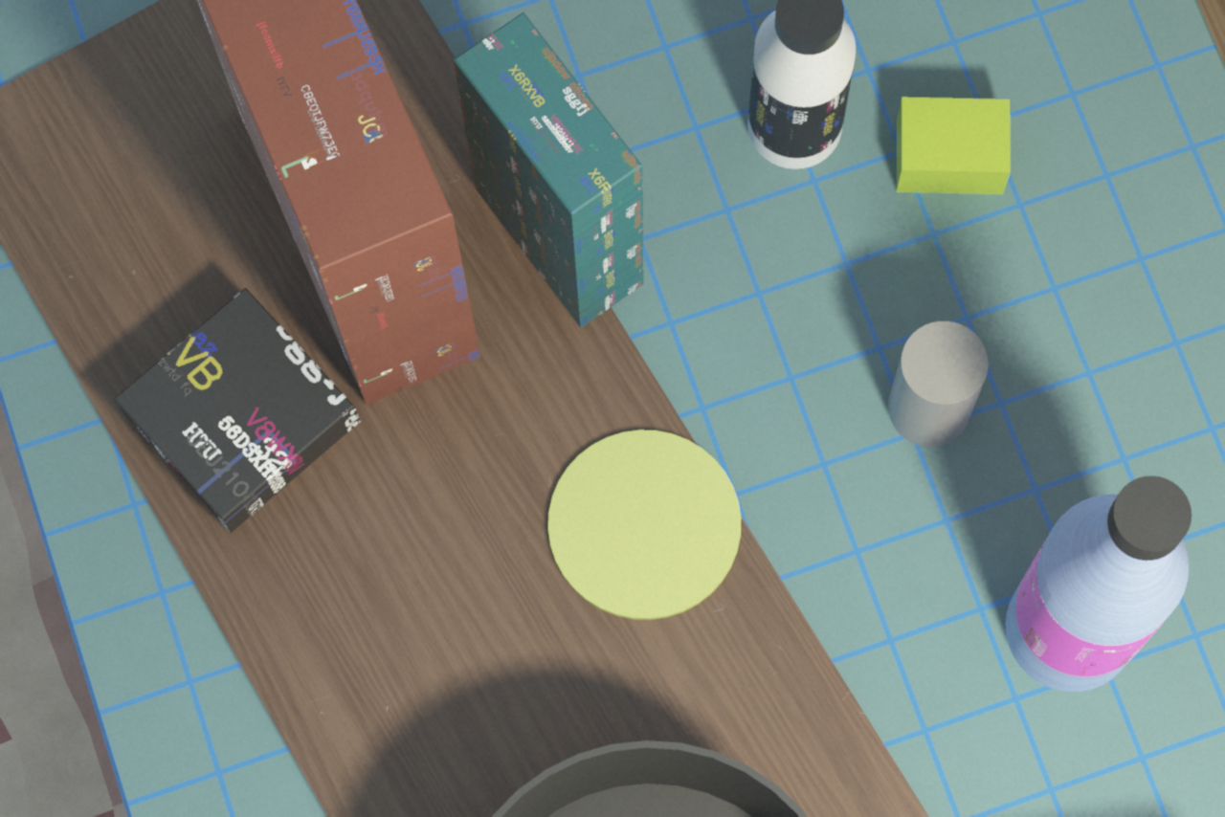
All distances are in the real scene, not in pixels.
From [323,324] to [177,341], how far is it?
0.070 meters

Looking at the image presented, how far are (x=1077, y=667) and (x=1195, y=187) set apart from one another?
0.261 metres

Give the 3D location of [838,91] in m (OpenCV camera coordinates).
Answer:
(0.102, -0.144, 1.348)

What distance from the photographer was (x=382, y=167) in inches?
47.61

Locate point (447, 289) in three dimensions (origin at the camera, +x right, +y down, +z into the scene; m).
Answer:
(-0.071, -0.052, 1.290)

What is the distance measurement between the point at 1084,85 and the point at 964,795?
1.148 feet

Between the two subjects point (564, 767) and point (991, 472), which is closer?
point (564, 767)

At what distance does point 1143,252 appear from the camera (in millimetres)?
1417

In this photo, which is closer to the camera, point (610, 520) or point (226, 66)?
point (226, 66)

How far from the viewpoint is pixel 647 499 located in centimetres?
138.2

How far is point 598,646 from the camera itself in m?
1.368

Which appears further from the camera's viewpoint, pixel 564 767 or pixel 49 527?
pixel 49 527

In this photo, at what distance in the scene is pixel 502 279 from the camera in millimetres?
1415

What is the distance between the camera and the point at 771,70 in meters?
1.333

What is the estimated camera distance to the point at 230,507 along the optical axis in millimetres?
1357

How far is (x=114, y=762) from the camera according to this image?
136.0cm

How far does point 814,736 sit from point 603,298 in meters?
0.225
